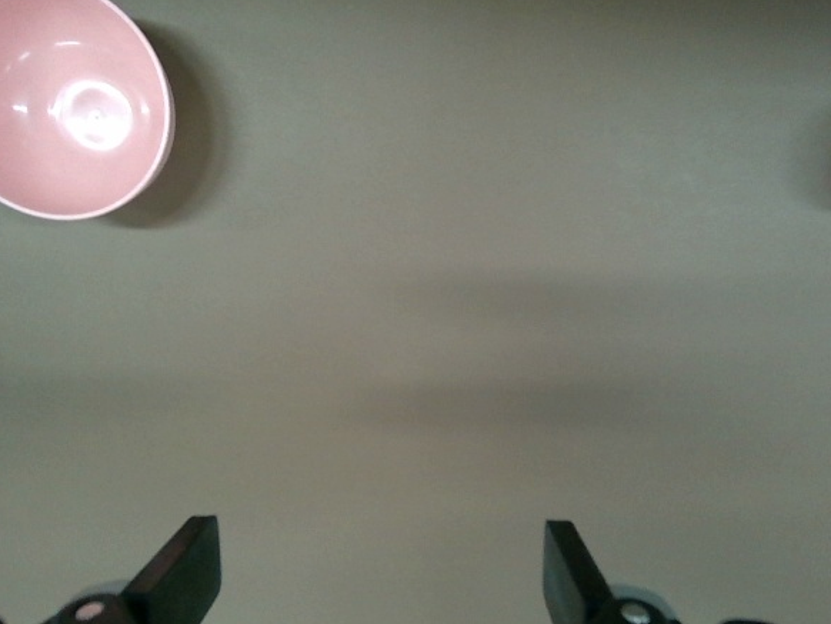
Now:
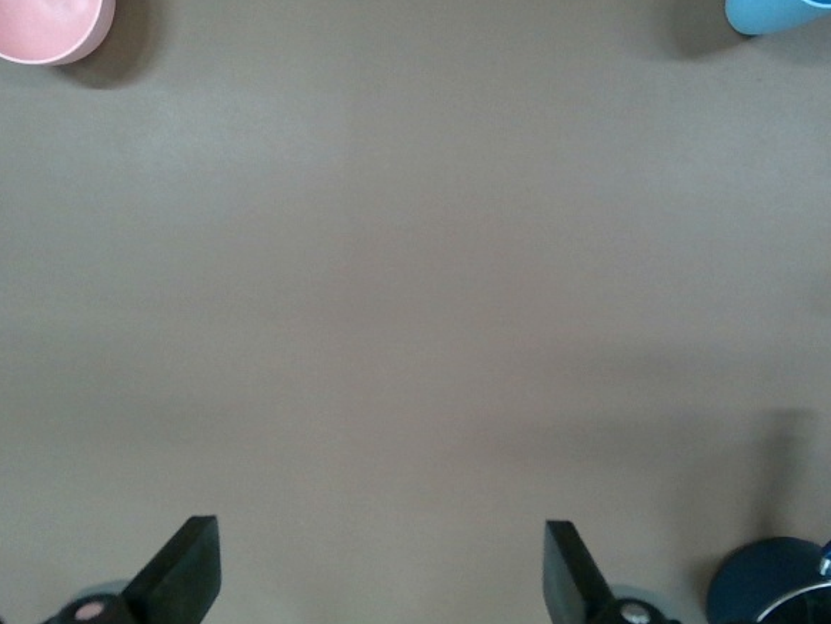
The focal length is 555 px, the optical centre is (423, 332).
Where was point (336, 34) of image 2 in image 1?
[457, 171]
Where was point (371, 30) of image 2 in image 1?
[502, 167]
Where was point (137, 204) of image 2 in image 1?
[188, 373]
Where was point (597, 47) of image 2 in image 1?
[763, 195]
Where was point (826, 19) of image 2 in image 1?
out of view
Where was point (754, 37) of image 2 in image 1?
out of view
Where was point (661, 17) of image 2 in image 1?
out of view
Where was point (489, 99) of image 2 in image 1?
[636, 251]
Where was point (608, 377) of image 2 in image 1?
[742, 553]
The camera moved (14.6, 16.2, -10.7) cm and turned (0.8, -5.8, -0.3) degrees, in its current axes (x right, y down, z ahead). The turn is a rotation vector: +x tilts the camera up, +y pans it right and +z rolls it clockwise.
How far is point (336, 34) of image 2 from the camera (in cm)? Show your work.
Match in image 1: (457, 171)
Lens distortion: small
With the camera's turn undone = (457, 171) rotated by (-0.8, 5.8, 0.3) degrees = (515, 178)
Parallax in x = 515 − 336 = 179 px
Pixels from centre = 515 − 423 = 92 px
Depth = (focal length × move right − pixels from centre × move ahead) / parallax = (555 × 14.6 − 92 × (-10.7)) / 179 = (8103 − (-984.4)) / 179 = 9087.4 / 179 = 50.8 cm
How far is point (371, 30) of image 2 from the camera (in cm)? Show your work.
Match in image 1: (502, 167)
Lens distortion: small
With the camera's turn undone = (502, 167) rotated by (-0.8, 5.8, 0.3) degrees = (561, 173)
Parallax in x = 561 − 371 = 190 px
Pixels from centre = 561 − 423 = 138 px
Depth = (focal length × move right − pixels from centre × move ahead) / parallax = (555 × 14.6 − 138 × (-10.7)) / 190 = (8103 − (-1476.6)) / 190 = 9579.6 / 190 = 50.4 cm
